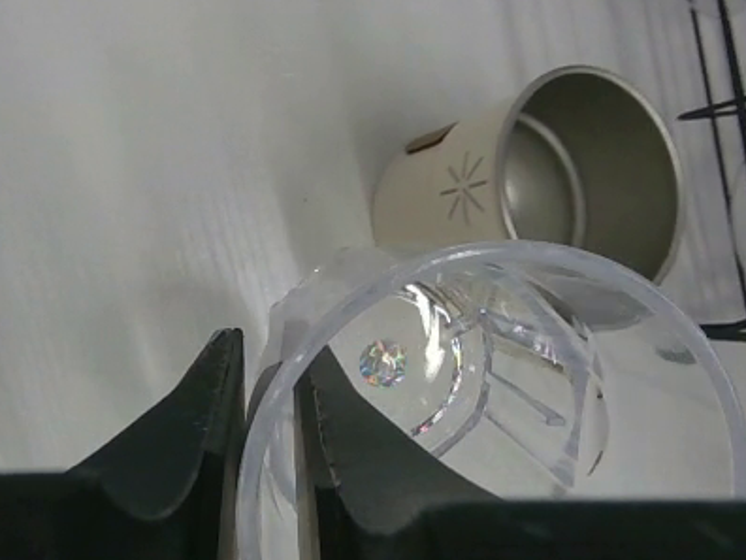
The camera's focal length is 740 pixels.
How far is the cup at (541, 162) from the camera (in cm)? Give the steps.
Actual span ≈ 9.4 cm
Edges: (405, 145), (680, 180)
Span in pixels = sqrt((680 - 405)^2 + (180 - 145)^2) = 277 px
Distance = focal length * actual span / span in pixels = 740 * 9.4 / 277 = 25.1 cm
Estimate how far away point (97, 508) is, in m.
0.040
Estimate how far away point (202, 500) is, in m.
0.076
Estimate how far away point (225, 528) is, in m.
0.098
